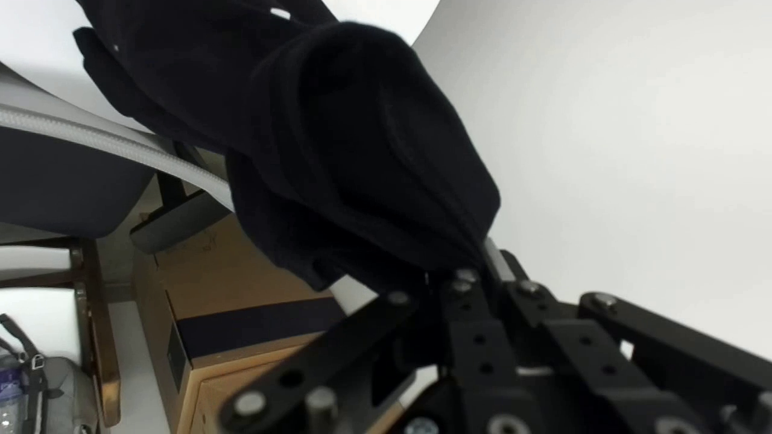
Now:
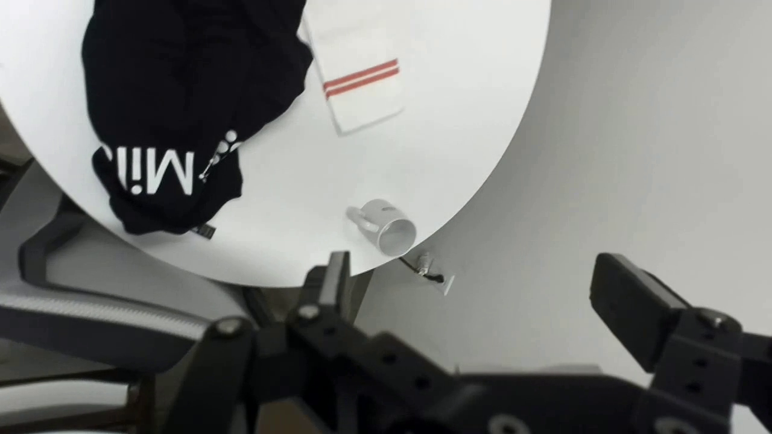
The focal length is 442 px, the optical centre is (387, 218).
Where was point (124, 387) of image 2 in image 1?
[66, 251]
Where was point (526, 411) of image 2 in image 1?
on the gripper
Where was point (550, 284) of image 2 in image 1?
[476, 144]
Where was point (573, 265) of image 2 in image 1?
[497, 124]
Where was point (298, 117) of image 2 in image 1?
out of view
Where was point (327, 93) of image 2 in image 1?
out of view
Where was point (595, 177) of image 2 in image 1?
[522, 35]
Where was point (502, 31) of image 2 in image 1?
out of view
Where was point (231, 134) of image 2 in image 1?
out of view
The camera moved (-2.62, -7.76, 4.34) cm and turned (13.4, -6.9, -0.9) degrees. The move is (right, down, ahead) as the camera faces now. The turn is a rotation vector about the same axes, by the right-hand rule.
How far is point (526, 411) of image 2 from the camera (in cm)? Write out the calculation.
Match in image 1: it moves with the camera, so can't triangulate
Depth ~ 7.8 cm
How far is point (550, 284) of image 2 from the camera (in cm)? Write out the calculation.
Match in image 1: (476, 144)
Lens distortion: small
Without the rotation = (476, 144) rotated by (-13.4, 6.9, 0.9) degrees = (532, 249)
Shift in y = 249 - 284 = -35 px
Pixels from centre = 249 - 218 = 31 px
Depth = (focal length * move down - pixels from centre * move ahead) / shift = (442 * (-7.76) - 31 * 4.34) / (-35) = (-3429.92 - 134.54) / (-35) = -3564.46 / (-35) = 101.8 cm
